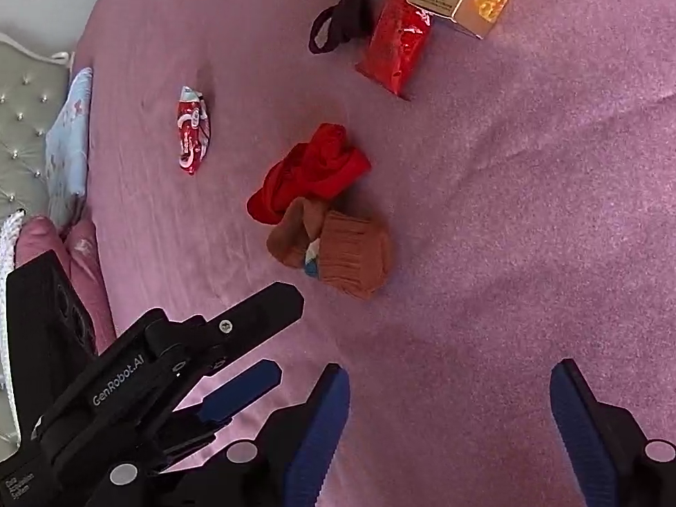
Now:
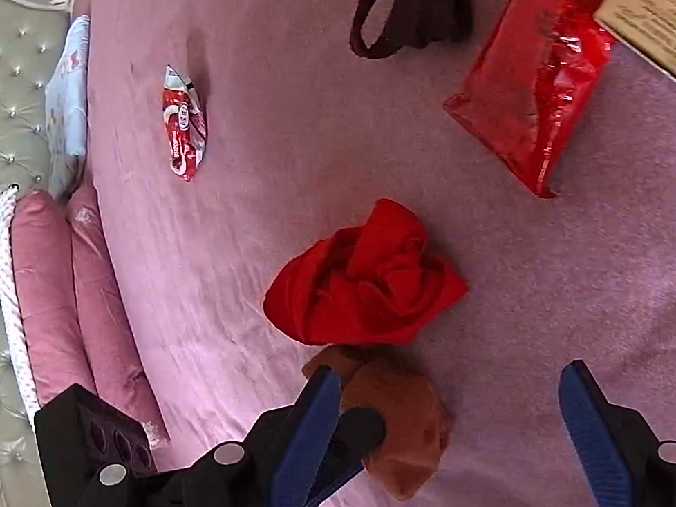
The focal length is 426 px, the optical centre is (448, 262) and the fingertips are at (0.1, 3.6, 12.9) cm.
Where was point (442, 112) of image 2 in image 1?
[355, 73]
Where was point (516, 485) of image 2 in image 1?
[415, 321]
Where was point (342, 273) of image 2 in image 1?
[297, 165]
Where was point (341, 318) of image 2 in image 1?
[296, 187]
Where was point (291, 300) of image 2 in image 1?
[265, 190]
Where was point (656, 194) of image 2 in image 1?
[459, 84]
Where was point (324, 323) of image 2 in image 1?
[286, 194]
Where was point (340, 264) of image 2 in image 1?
[296, 162]
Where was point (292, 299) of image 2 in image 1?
[266, 188]
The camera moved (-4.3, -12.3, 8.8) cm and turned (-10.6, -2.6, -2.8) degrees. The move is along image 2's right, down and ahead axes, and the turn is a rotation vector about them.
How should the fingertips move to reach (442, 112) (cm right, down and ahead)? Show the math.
In image 1: (355, 73)
Lens distortion: too large to triangulate
Depth by eye ≈ 15.9 cm
Right of the camera ≈ -0.3 cm
Down from the camera ≈ -5.8 cm
From the fingertips = (right, down, depth) − fingertips = (-0.3, -5.8, 15.9) − (0.1, 3.6, 12.9) = (-0.4, -9.4, 3.0) cm
Between the fingers? no
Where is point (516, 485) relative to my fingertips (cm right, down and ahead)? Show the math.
In image 1: (415, 321)
Lens distortion: too large to triangulate
Depth by eye ≈ 17.9 cm
Right of the camera ≈ 3.2 cm
Down from the camera ≈ 10.5 cm
From the fingertips = (right, down, depth) − fingertips = (3.2, 10.5, 17.9) − (0.1, 3.6, 12.9) = (3.1, 6.9, 5.0) cm
Between the fingers? no
